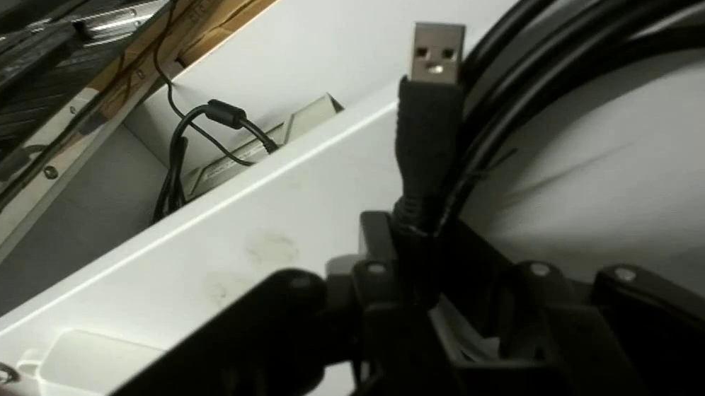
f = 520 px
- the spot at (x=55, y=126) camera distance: 15.4 in
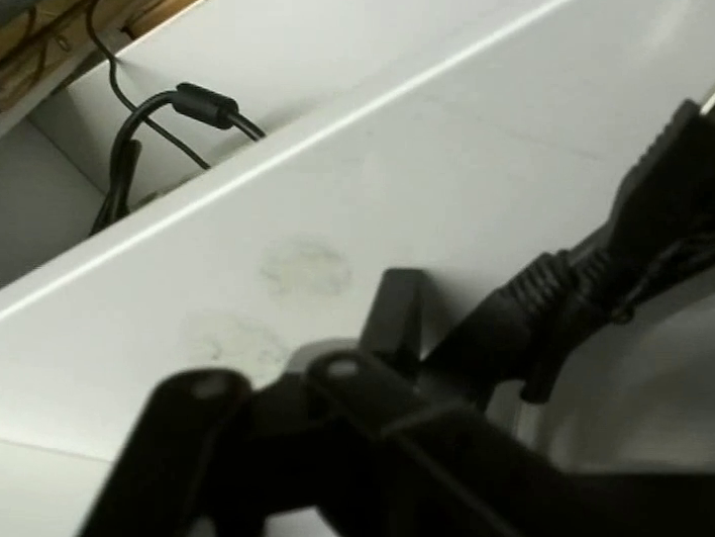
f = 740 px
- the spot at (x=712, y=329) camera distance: 6.0 in
